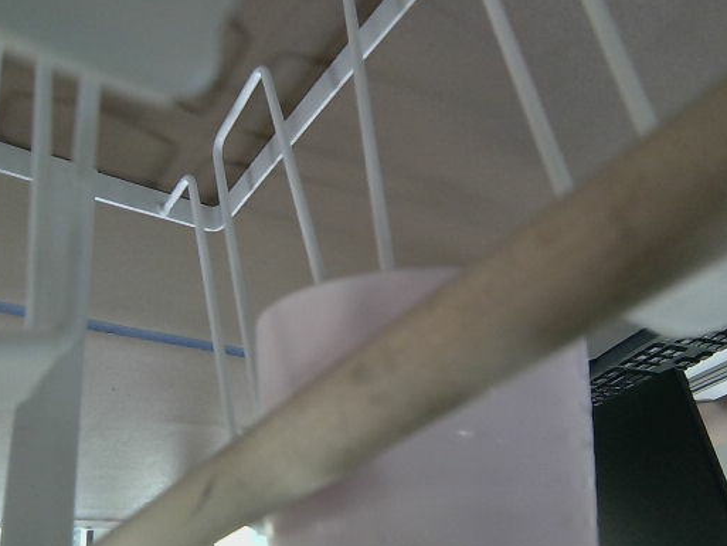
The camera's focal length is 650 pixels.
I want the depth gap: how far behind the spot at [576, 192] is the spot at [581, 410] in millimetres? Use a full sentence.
The extra depth of the spot at [581, 410] over the spot at [576, 192] is 52 mm.
